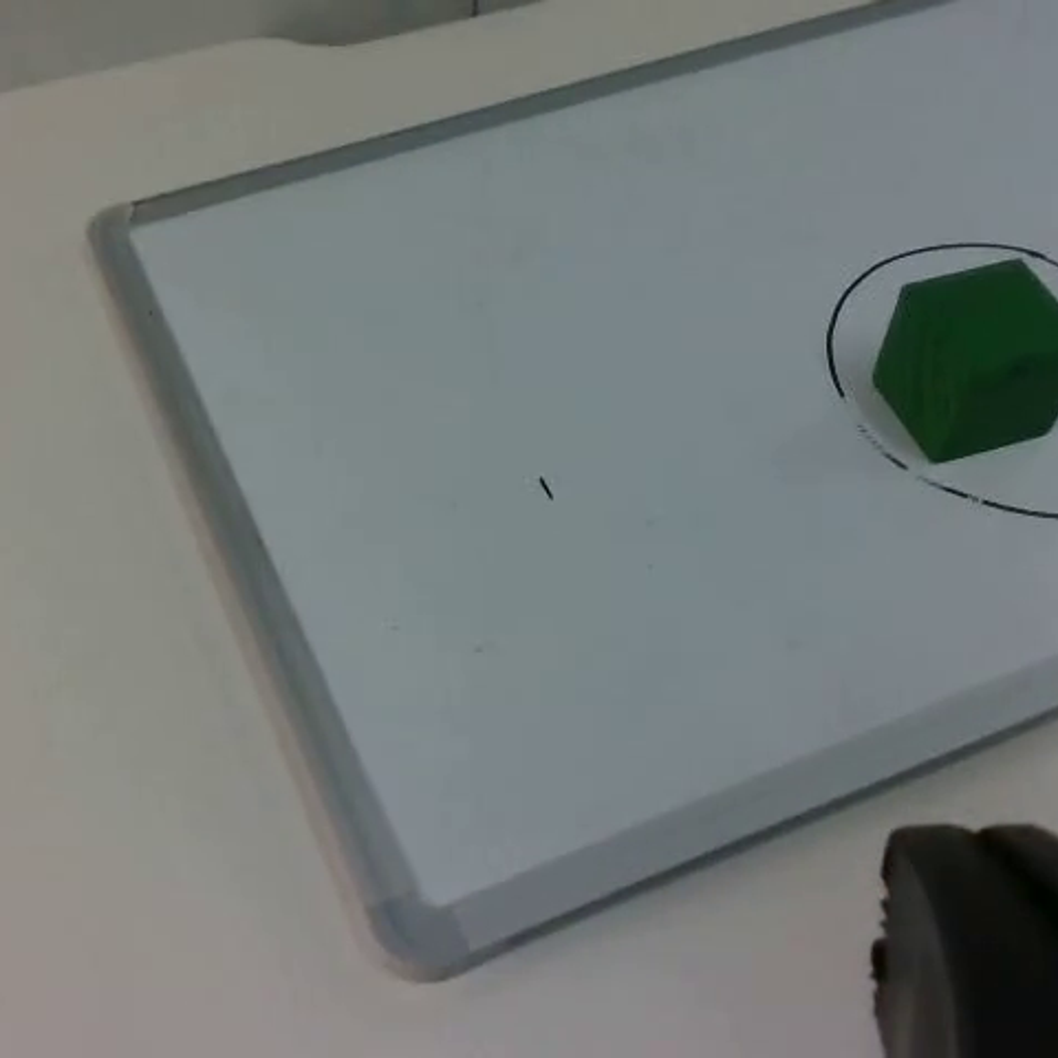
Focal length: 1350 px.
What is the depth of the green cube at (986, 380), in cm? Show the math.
True size ≈ 6.6 cm
Edge pixels: (960, 273), (1003, 447)
Size in the image = √((1003 − 960)² + (447 − 273)²) = 179 px
Distance from the camera = focal length × true size ÷ size in the image = 1350 × 6.6 ÷ 179 = 49.8 cm
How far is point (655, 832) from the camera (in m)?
0.417
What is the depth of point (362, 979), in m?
0.391
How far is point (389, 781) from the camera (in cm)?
43.0
